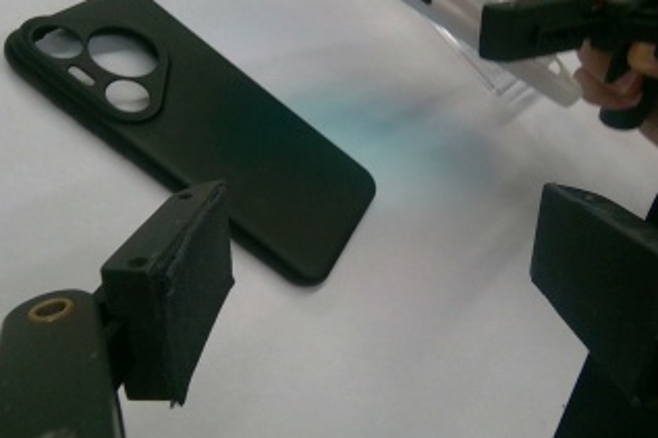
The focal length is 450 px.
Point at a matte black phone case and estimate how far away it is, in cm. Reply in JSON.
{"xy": [214, 131], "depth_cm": 20.4}
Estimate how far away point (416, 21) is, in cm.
35.8
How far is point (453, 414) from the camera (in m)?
0.203
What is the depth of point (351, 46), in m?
0.302
